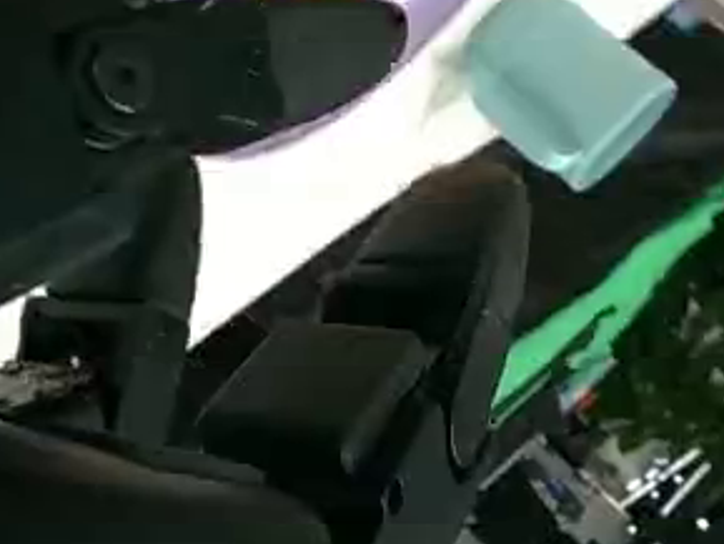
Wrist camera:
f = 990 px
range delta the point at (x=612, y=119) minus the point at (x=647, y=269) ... -741 mm
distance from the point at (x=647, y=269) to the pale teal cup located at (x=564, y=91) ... 784 mm
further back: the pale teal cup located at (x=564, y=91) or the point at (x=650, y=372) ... the point at (x=650, y=372)
